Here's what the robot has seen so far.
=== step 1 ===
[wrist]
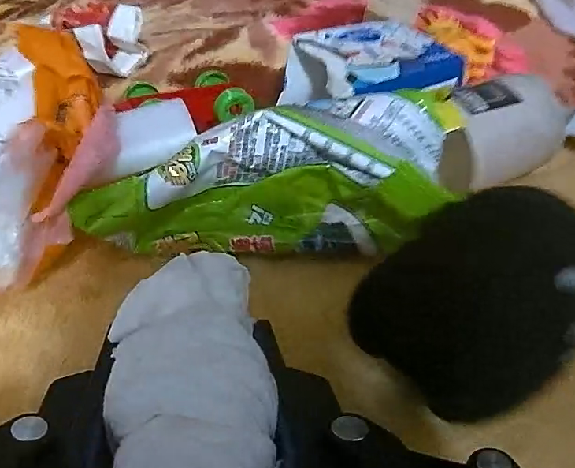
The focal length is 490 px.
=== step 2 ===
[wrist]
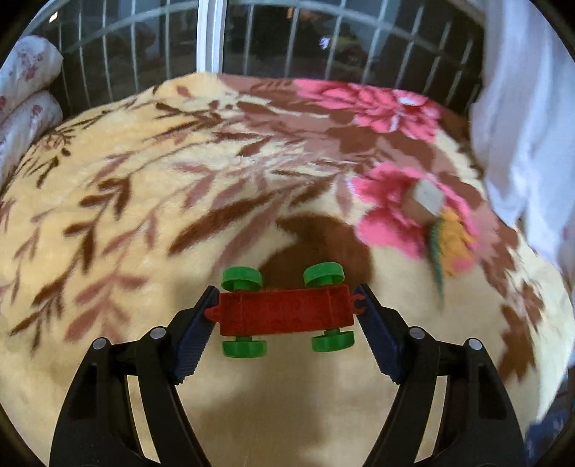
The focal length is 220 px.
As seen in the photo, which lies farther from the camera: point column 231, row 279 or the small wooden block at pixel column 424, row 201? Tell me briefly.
The farther one is the small wooden block at pixel column 424, row 201.
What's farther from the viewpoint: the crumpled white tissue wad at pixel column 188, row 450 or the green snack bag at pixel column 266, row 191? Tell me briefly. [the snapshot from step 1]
The green snack bag is deeper.
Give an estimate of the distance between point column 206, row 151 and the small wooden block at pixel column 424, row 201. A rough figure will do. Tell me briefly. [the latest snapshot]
Best guess: 24 cm.
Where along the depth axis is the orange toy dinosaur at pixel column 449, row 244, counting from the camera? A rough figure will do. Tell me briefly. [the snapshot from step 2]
Roughly 17 cm.
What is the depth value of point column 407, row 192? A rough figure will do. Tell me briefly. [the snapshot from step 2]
Close to 23 cm.
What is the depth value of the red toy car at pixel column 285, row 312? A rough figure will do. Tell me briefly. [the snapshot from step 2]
It's about 9 cm away.
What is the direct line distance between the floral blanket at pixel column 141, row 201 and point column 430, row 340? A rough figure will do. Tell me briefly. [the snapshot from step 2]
The distance is about 23 cm.
